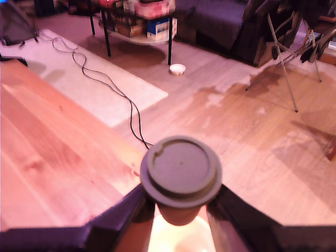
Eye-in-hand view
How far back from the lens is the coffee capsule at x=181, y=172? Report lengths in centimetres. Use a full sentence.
Measured from the camera, the coffee capsule at x=181, y=172 is 10 centimetres away.
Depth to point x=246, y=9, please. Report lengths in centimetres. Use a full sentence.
Point x=246, y=9 lies at roughly 216 centimetres from the camera.
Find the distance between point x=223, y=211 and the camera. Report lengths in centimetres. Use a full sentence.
From the viewpoint of this photo, point x=223, y=211 is 9 centimetres away.
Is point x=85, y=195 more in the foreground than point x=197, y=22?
yes
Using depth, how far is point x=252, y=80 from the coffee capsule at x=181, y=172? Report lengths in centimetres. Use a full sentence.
A string stretched from point x=252, y=80 to the coffee capsule at x=181, y=172 would measure 214 centimetres.
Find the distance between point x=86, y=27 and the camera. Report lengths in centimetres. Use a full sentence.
The distance from the camera to point x=86, y=27 is 284 centimetres.
